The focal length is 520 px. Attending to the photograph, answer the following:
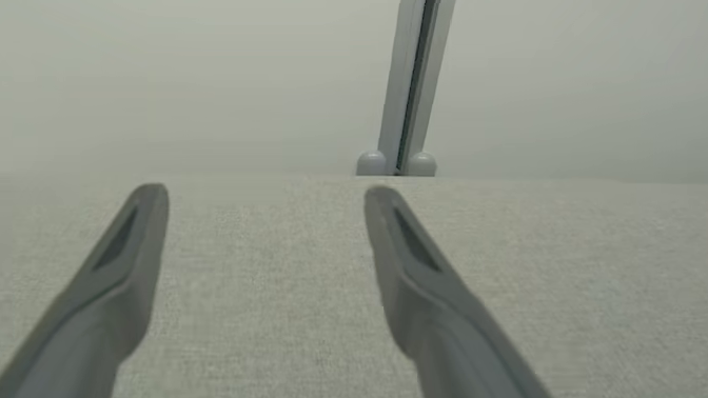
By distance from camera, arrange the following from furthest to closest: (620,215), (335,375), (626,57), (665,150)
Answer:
(665,150) > (626,57) > (620,215) > (335,375)

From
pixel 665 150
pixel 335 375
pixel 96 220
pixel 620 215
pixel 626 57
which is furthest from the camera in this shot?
pixel 665 150

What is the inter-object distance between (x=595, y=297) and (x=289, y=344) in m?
0.177

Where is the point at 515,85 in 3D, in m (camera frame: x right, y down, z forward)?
(0.211, -0.150, 0.709)

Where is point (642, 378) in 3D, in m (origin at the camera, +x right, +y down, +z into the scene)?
(0.134, 0.084, 0.266)

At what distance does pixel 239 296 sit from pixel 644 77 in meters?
0.659

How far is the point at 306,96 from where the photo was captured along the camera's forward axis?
0.682 metres

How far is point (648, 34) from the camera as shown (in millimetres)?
687

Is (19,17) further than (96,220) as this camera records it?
Yes

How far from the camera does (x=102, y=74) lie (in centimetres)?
62.9

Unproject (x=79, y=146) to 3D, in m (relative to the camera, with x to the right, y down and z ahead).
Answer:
(-0.389, -0.072, 0.680)

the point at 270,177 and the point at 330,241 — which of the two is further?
the point at 270,177

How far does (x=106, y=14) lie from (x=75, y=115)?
0.503ft

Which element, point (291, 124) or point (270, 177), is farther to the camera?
point (291, 124)

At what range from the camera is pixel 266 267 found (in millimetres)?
308

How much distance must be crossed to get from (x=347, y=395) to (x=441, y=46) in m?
0.527

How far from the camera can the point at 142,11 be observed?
59.3cm

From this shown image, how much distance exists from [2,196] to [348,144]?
0.459 m

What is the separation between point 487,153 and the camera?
762 millimetres

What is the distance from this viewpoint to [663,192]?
1.518 feet

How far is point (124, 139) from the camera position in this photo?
68.3 centimetres

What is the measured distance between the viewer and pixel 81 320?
0.226ft

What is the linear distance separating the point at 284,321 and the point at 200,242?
8.9 centimetres
